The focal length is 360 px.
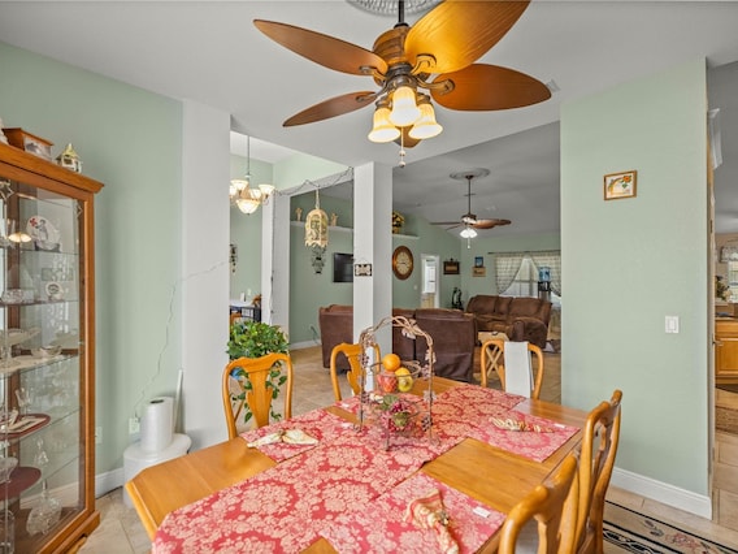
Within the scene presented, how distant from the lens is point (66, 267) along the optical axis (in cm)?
188

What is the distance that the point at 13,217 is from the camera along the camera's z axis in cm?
159

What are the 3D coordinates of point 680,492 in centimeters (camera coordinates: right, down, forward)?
(185, 128, 224)

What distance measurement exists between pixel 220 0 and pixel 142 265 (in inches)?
66.1

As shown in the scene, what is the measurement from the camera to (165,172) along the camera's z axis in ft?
8.33

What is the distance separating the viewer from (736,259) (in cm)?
799

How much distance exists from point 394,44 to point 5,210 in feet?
5.87

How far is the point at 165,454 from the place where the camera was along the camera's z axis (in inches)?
87.3

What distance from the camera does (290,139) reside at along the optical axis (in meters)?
3.30

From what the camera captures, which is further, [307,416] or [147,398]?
[147,398]

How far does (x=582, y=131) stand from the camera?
2.63m

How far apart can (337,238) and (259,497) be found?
21.7 feet

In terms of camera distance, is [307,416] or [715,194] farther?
[715,194]

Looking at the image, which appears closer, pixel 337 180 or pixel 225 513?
pixel 225 513

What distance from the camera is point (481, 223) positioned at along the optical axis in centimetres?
638

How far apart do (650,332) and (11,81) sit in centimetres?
404

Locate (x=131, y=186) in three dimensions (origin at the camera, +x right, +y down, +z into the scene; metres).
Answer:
(-1.61, -0.61, 2.38)

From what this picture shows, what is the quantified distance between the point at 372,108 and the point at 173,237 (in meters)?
1.76

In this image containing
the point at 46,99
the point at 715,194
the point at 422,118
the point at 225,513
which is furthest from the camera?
the point at 715,194

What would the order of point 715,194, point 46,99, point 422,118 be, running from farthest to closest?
1. point 715,194
2. point 46,99
3. point 422,118

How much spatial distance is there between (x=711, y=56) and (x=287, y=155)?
4815 millimetres

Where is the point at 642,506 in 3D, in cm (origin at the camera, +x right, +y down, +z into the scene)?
(164, 138, 226)

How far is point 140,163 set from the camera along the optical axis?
242 cm
